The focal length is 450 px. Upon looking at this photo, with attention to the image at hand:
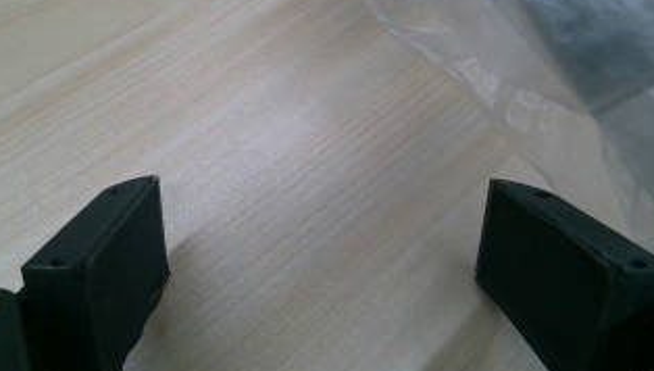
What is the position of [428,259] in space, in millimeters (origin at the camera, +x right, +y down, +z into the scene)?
(27, 20, 126)

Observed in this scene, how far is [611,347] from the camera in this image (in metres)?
0.070

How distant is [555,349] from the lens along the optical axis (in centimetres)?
7.9

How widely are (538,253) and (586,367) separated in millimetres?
19

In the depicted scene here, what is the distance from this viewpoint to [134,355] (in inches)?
3.73

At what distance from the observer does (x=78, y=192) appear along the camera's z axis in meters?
0.123

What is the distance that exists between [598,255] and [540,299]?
17 millimetres

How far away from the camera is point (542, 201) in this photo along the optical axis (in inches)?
3.46

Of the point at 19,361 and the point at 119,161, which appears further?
the point at 119,161

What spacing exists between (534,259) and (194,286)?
7.9 cm

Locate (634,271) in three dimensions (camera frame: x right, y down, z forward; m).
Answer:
(0.042, 0.012, 0.066)

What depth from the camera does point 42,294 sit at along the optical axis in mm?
59

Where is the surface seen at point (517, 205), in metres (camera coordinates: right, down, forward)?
(0.035, 0.004, 0.088)

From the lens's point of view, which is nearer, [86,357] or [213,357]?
[86,357]

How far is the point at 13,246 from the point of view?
0.374ft

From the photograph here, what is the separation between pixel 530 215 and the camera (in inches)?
3.33

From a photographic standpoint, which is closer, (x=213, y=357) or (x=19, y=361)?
(x=19, y=361)

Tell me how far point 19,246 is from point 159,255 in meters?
0.055

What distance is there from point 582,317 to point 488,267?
0.028m

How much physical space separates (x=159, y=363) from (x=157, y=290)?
0.087 ft

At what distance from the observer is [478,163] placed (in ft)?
0.468
